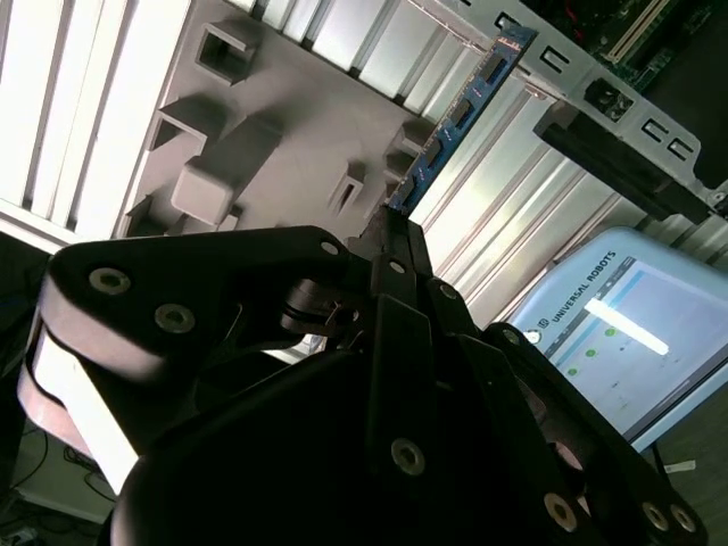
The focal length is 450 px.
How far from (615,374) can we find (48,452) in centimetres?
196.7

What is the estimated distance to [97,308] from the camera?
0.222ft

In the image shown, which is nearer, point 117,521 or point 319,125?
point 117,521

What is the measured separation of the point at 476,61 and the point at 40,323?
328mm

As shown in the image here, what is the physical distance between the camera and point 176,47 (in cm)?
32.8

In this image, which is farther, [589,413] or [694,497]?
[694,497]

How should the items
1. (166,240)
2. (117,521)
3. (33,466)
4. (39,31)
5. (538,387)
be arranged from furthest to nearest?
(33,466) → (39,31) → (538,387) → (166,240) → (117,521)

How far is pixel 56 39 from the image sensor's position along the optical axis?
329 millimetres

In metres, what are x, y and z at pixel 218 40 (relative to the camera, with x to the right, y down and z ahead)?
(-0.099, -0.158, 0.307)

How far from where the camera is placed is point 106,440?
6.8 centimetres

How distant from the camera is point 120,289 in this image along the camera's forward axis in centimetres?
7.3

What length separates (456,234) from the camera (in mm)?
401

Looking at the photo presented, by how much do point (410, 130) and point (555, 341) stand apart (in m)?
0.238

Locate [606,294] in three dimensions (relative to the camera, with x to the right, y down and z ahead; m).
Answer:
(0.213, 0.021, 0.390)

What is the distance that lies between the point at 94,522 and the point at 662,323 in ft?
8.186

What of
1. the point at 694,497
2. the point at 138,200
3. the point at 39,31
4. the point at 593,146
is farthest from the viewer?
the point at 694,497

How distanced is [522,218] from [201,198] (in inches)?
10.66

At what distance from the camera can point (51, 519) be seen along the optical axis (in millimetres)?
2040

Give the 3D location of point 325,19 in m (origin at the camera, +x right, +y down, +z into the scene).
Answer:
(-0.026, -0.177, 0.316)

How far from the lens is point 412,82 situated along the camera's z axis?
337mm

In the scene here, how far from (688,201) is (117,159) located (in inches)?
15.86

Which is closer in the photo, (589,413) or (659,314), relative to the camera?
(589,413)

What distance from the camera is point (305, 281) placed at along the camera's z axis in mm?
104
